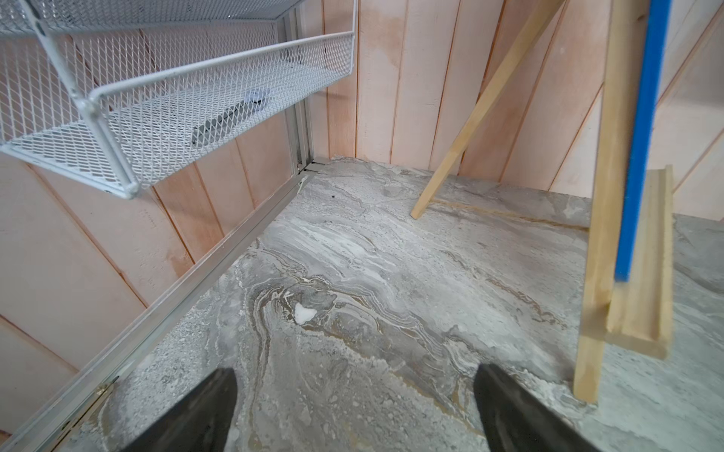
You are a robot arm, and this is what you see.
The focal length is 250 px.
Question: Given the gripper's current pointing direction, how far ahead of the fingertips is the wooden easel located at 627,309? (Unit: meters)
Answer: 0.042

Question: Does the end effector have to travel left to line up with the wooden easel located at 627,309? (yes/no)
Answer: No.

